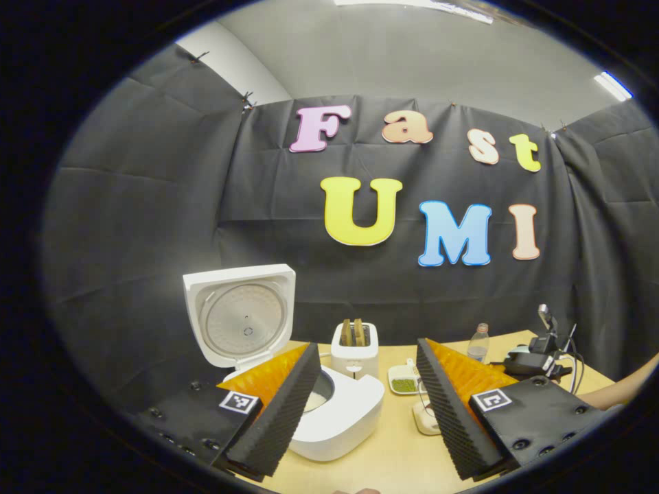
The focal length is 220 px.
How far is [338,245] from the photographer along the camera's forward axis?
92.9 centimetres

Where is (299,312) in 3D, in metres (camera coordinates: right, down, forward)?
(-0.144, 0.336, 0.953)

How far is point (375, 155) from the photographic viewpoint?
0.90m

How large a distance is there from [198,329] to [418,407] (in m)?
0.58

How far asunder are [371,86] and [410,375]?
287.4cm

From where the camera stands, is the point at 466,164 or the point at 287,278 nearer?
the point at 287,278

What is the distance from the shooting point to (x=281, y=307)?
19.95 inches

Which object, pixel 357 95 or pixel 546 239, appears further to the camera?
pixel 357 95

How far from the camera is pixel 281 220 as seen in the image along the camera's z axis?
966 millimetres

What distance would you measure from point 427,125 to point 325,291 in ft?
3.42

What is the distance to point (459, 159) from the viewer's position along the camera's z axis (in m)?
0.82

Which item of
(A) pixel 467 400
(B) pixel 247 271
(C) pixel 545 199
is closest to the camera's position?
(A) pixel 467 400

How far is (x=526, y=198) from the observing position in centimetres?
74.2

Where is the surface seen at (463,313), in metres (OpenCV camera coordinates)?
(0.601, 0.349, 0.822)

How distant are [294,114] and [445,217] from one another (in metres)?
0.97

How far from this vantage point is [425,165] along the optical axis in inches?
33.92

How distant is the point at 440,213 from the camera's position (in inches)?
33.47

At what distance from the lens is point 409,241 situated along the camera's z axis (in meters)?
0.88

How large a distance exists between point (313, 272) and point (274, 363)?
83.6cm

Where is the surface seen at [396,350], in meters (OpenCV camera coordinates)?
(0.260, 0.484, 0.775)

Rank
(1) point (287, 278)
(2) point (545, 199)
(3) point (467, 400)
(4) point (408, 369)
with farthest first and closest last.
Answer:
(2) point (545, 199)
(4) point (408, 369)
(1) point (287, 278)
(3) point (467, 400)

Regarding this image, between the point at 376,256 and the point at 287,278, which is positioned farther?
the point at 376,256

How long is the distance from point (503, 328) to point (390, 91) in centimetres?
269.2
